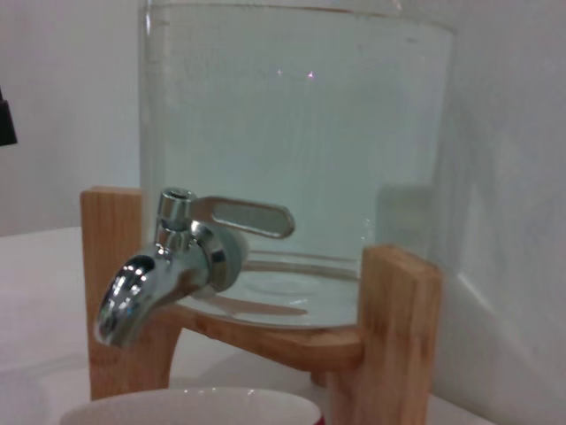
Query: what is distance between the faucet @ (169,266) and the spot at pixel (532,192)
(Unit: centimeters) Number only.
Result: 22.7
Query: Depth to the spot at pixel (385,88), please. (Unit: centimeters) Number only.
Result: 22.0
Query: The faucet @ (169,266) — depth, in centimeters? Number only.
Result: 20.5
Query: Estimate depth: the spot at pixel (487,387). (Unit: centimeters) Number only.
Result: 36.7
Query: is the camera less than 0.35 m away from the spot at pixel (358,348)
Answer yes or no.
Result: yes
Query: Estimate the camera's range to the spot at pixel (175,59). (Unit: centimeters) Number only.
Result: 22.6
